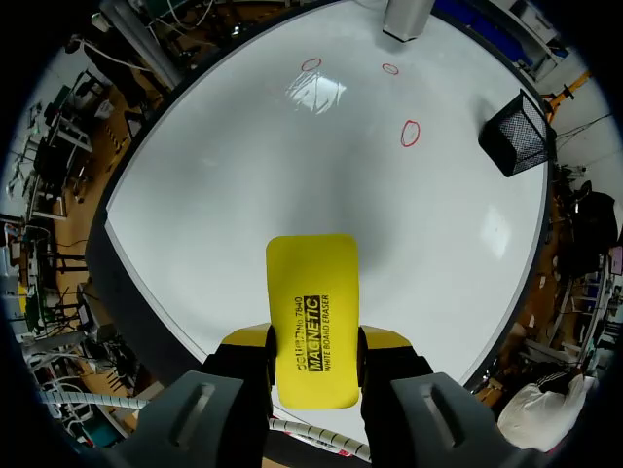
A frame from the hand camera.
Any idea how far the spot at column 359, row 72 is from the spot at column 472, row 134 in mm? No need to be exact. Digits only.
176
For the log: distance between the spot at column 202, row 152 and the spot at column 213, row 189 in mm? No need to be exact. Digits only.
55
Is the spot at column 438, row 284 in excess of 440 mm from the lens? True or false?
false
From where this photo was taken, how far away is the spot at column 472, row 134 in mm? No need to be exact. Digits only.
195
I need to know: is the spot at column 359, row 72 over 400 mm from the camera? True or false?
false
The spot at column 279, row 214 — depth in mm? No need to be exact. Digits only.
194
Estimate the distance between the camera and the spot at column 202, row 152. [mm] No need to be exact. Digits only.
202
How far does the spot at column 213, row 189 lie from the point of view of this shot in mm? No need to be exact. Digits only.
198
